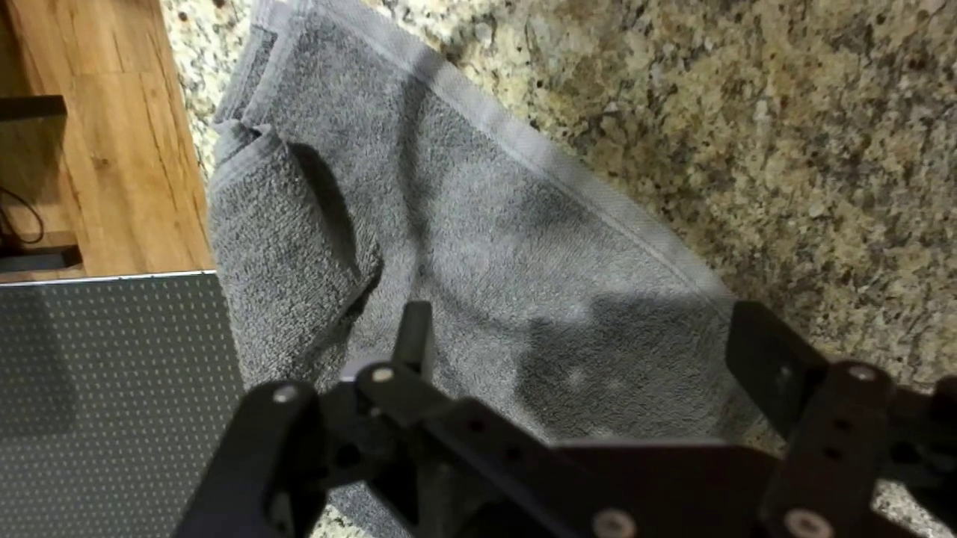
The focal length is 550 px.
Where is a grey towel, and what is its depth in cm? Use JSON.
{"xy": [479, 217], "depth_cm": 33.8}
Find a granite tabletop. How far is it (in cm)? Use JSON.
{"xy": [756, 119], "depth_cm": 32.5}
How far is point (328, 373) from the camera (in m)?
0.327
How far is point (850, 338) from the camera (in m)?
0.372
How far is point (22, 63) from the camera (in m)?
1.088
